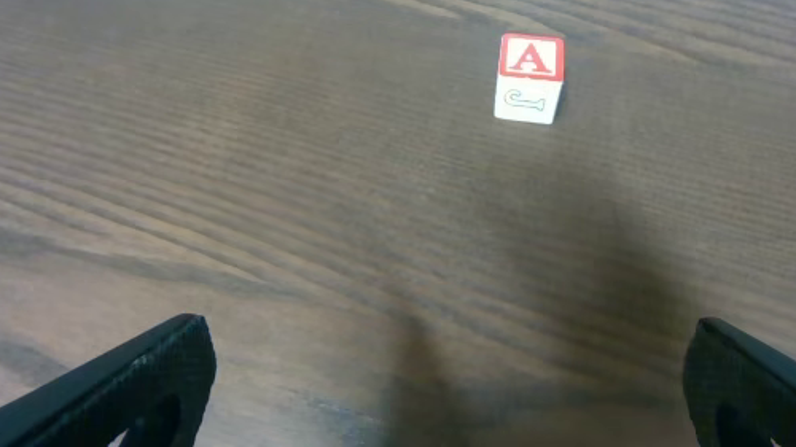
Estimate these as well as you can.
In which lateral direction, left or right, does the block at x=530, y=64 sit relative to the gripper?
right
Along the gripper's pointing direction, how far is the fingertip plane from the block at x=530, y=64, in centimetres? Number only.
16.4
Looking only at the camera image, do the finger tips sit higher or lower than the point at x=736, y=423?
higher
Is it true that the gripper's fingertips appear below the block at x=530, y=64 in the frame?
yes
